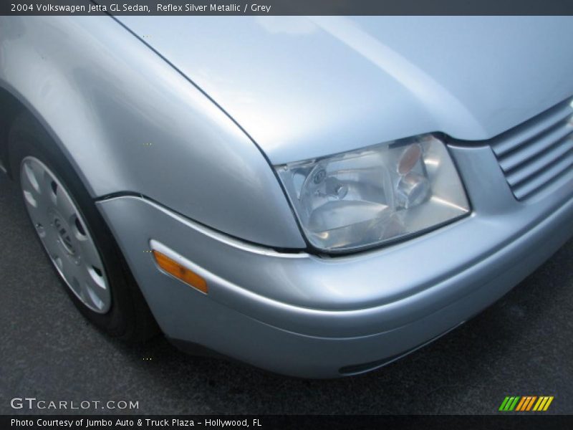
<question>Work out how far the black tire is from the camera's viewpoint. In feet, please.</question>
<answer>6.4 ft.</answer>
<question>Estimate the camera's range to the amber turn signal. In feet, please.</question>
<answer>5.9 ft.</answer>
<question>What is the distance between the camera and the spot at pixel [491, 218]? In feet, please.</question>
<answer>6.0 ft.</answer>
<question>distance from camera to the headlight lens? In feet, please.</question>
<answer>5.9 ft.</answer>
